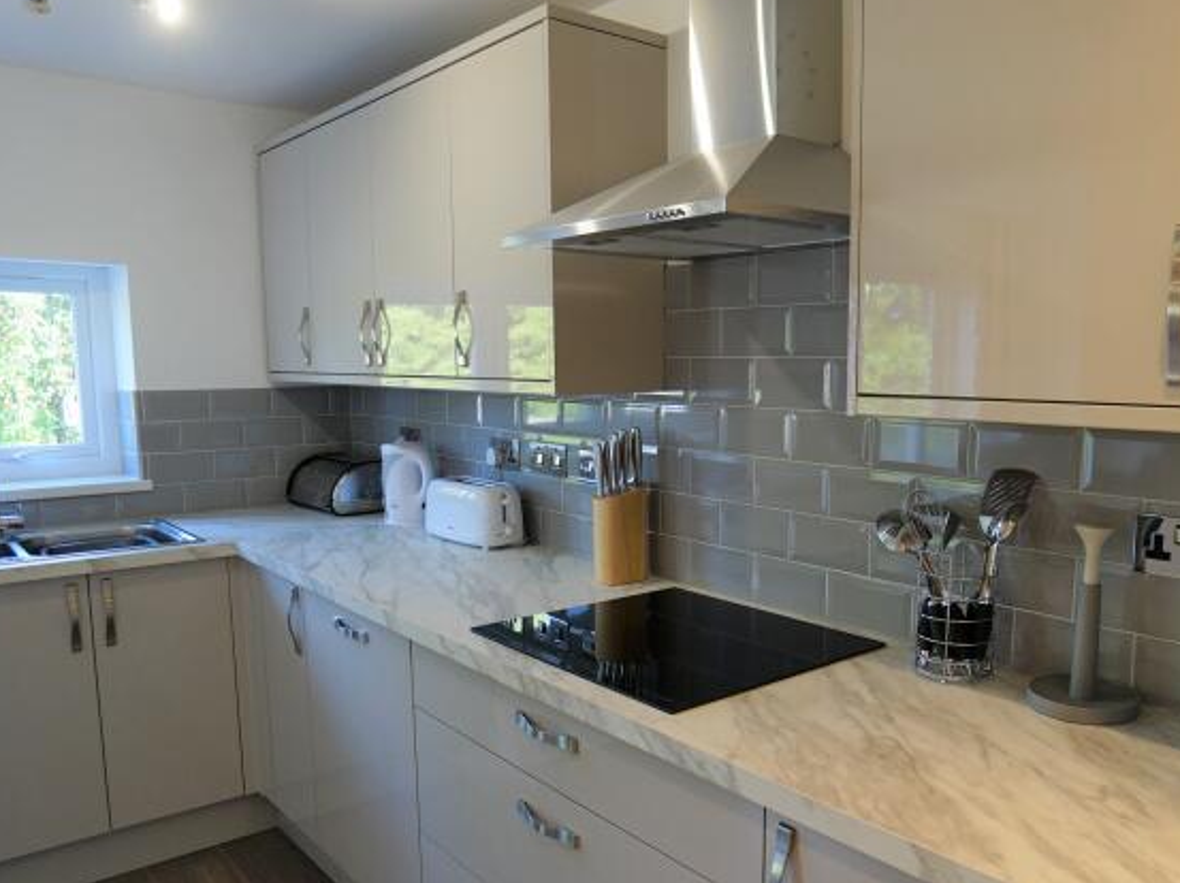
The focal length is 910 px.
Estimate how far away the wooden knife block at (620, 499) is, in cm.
219.0
